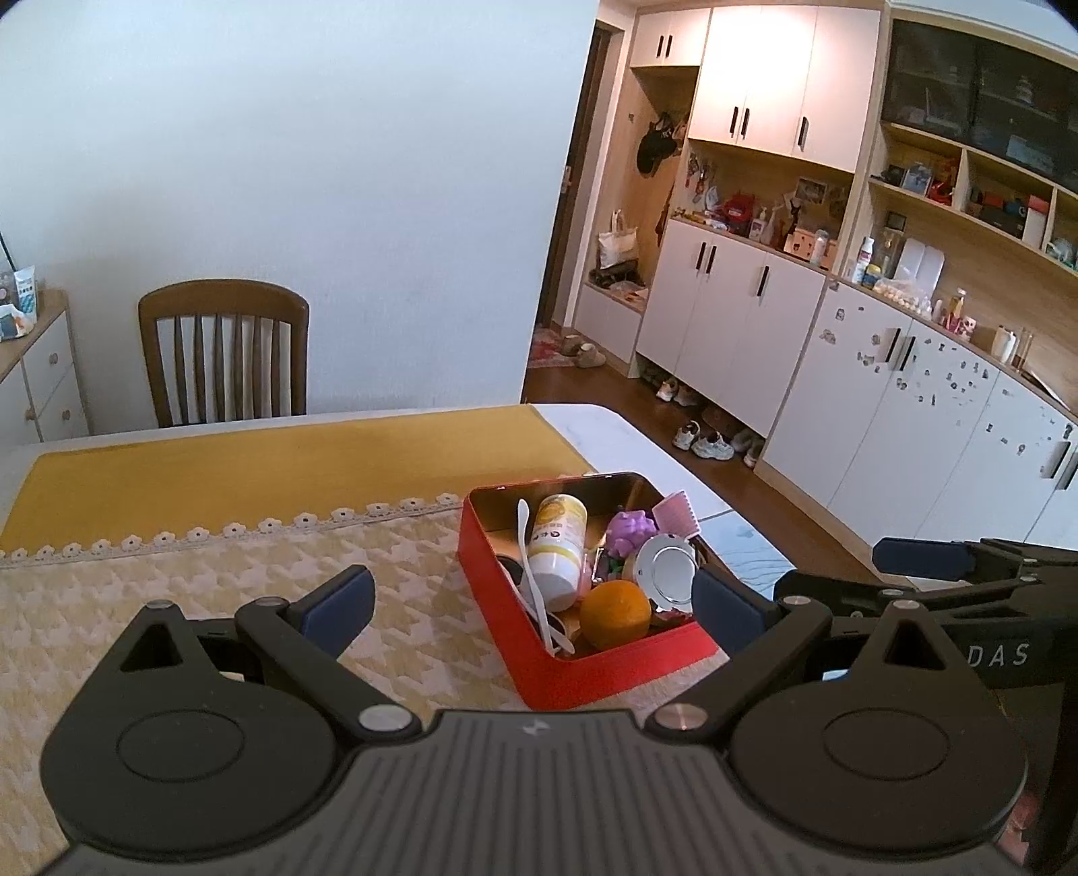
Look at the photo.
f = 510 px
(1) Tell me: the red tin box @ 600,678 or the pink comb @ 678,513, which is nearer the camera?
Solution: The red tin box sits closer.
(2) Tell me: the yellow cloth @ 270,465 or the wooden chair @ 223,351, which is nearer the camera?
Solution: The yellow cloth sits closer.
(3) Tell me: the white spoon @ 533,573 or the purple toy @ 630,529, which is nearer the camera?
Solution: The white spoon sits closer.
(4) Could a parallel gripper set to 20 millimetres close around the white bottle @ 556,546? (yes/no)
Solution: no
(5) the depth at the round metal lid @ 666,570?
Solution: Close to 39.3 centimetres.
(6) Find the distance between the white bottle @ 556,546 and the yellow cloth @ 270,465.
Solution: It comes to 31.4 centimetres.
